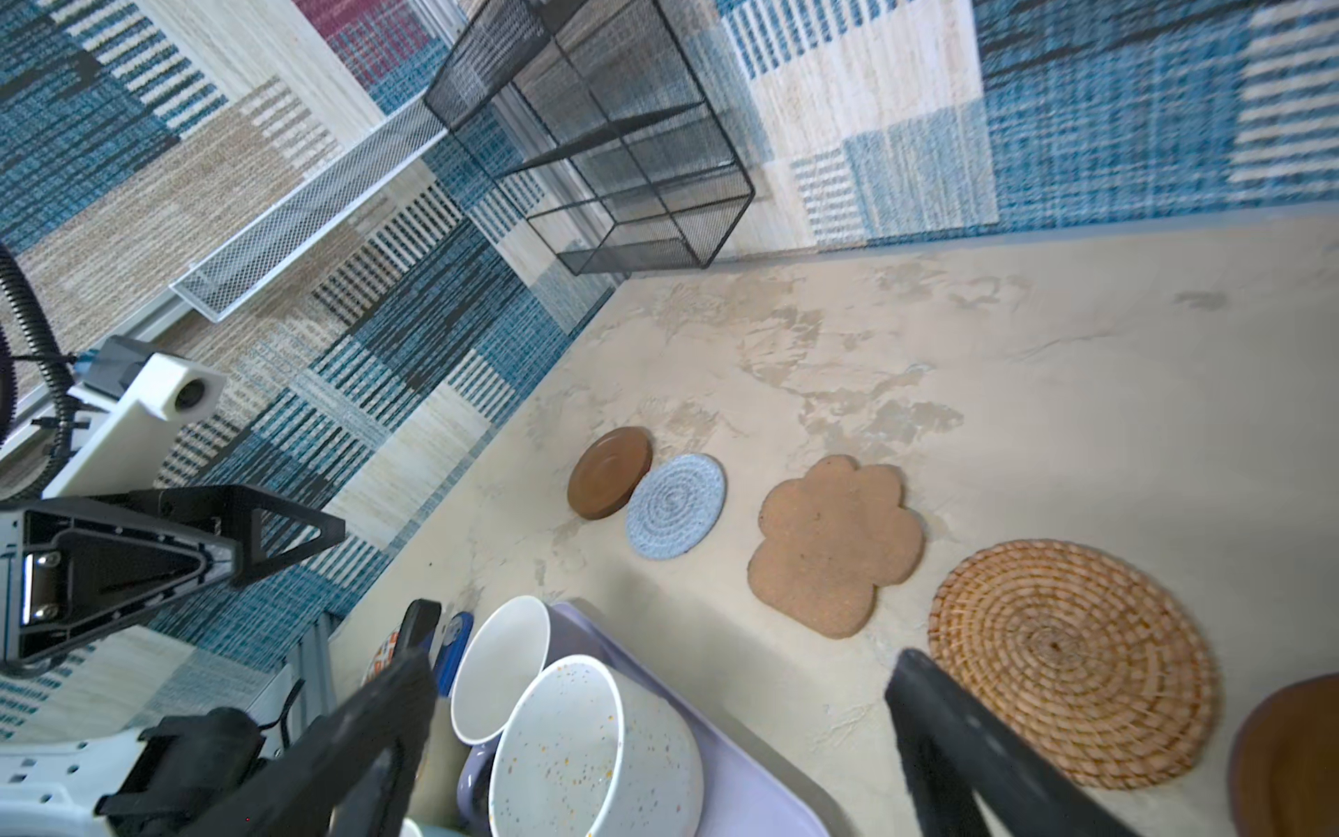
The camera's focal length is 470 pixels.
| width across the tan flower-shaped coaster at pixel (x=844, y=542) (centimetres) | 11.3 |
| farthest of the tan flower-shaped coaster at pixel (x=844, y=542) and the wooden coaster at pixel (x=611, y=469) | wooden coaster |
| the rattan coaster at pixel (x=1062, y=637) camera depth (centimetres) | 23.2 |
